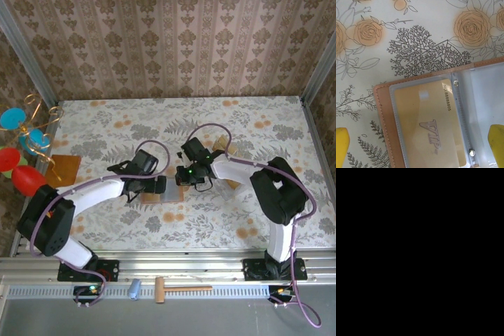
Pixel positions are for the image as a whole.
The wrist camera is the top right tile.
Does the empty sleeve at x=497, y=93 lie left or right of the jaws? right
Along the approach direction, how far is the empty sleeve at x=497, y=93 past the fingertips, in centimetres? 5.2 centimetres
